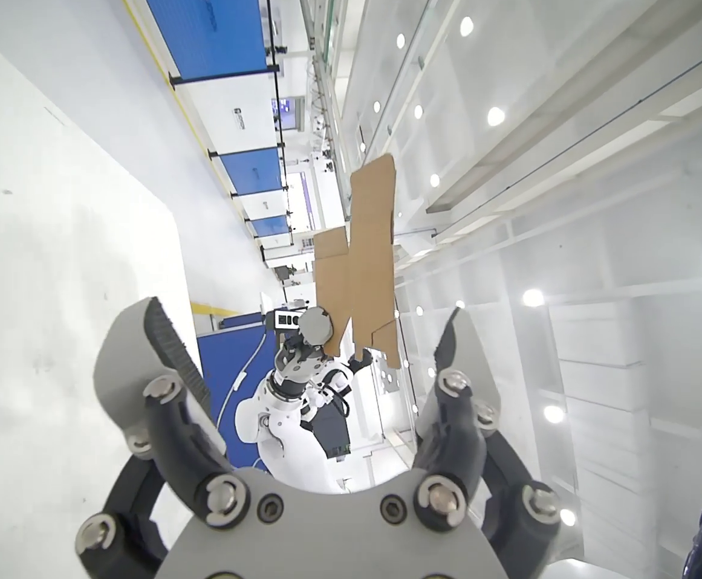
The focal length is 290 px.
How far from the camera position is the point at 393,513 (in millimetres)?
58

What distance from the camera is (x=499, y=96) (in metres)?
3.791

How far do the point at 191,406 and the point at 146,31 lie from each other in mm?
3735

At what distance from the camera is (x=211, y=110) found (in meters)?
3.414

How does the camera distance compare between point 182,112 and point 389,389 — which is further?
point 389,389

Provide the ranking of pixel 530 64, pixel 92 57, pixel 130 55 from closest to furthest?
pixel 92 57 → pixel 130 55 → pixel 530 64

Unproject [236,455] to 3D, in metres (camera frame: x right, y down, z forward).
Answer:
(-0.473, 0.684, 1.109)

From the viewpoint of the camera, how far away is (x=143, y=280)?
45.6cm

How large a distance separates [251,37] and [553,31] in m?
3.030

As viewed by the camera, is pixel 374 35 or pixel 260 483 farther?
pixel 374 35

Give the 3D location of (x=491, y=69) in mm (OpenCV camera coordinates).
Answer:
(1784, -2786, 3770)

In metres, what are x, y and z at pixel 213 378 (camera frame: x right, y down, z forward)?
(-0.558, 0.362, 1.117)

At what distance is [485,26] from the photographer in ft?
11.996

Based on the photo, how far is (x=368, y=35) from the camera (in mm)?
5408

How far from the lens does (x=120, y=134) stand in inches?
69.94

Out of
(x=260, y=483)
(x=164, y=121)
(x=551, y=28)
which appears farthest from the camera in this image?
(x=551, y=28)

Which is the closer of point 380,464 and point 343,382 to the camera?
point 343,382

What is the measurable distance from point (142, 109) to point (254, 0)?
52.63 inches

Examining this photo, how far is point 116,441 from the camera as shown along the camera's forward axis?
0.308 m

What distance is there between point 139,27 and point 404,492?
3688 mm

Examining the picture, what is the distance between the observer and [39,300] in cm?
24.6

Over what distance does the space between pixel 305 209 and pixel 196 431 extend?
6.508 meters

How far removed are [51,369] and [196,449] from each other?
0.308 meters
